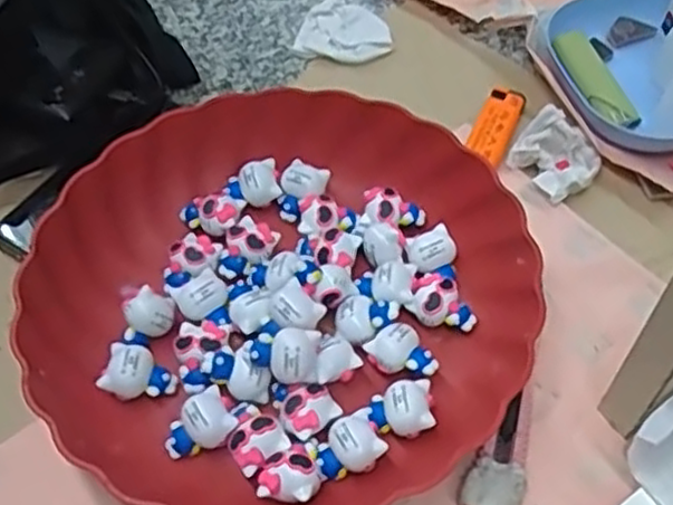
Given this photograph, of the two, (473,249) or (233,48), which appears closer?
(473,249)

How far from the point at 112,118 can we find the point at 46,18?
0.077 metres

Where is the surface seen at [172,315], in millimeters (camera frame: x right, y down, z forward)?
(-84, 33, 407)

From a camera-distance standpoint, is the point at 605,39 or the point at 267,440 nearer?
the point at 267,440

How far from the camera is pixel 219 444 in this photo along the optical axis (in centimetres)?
36.4

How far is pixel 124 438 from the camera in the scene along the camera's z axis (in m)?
0.373

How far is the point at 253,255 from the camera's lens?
16.75 inches

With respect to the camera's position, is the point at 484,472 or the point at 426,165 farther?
the point at 426,165

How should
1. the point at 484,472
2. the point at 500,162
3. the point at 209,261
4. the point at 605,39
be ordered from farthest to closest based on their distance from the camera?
the point at 605,39 → the point at 500,162 → the point at 209,261 → the point at 484,472

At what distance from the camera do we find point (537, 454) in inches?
14.39

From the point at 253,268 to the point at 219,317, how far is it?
0.036m

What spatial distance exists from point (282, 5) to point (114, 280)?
27.0cm

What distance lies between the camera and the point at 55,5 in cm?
50.5

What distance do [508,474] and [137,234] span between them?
23.4cm

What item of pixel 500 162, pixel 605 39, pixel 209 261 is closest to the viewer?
pixel 209 261

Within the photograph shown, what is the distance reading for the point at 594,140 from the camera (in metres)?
0.487

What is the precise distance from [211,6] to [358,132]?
7.98 inches

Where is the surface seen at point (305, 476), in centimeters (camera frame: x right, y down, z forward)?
(-1.4, 9.8, 34.4)

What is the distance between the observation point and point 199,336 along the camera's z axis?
1.281 ft

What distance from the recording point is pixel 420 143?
443 millimetres

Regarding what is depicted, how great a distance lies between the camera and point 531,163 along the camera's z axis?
47.5 cm

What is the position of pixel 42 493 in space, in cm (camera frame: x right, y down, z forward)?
(-13.4, 11.0, 36.3)

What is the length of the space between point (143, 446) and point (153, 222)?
12.9cm
